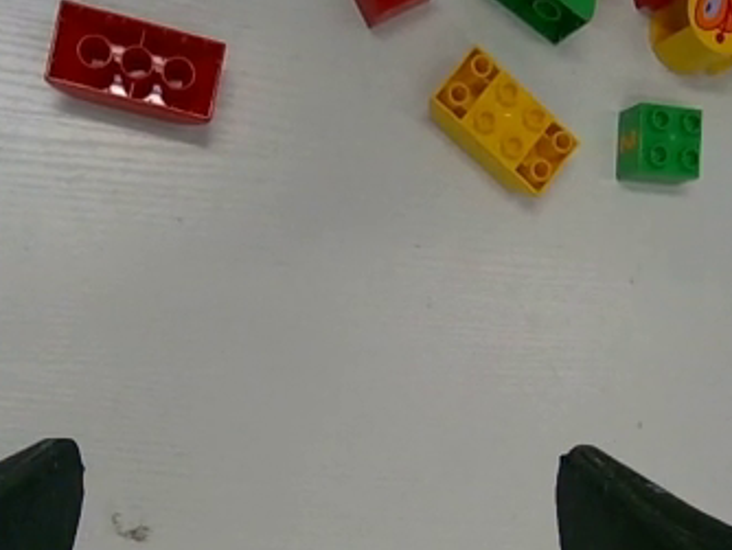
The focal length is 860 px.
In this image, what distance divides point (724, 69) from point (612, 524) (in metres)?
0.35

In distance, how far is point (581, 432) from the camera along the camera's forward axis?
0.39 meters

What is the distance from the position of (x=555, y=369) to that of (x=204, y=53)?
20.3 cm

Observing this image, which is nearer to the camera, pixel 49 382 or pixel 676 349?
pixel 49 382

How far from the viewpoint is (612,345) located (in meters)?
0.40

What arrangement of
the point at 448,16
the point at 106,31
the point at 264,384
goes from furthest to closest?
the point at 448,16 > the point at 264,384 > the point at 106,31

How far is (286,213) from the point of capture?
1.197 feet

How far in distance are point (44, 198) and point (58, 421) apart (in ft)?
0.29

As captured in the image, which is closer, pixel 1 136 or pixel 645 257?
pixel 1 136

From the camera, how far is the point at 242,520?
1.149 ft

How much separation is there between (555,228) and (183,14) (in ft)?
0.61

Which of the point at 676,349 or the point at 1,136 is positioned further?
the point at 676,349

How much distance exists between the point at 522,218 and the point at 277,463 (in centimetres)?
15.4

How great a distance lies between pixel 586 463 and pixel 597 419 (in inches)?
10.80

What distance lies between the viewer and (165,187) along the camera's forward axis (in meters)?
0.35

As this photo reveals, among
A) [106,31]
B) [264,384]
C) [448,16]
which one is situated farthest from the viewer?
[448,16]

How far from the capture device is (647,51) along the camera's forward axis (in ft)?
1.36

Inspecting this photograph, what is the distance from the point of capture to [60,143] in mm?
344

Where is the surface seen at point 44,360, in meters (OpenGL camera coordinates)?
(-0.128, -0.034, -0.336)

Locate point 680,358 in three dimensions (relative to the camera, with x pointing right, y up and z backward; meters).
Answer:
(0.149, -0.040, -0.407)

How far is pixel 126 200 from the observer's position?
1.144ft

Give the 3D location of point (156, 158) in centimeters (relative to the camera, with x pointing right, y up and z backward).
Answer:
(-8.5, 4.7, -35.3)

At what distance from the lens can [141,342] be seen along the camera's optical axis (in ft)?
1.13
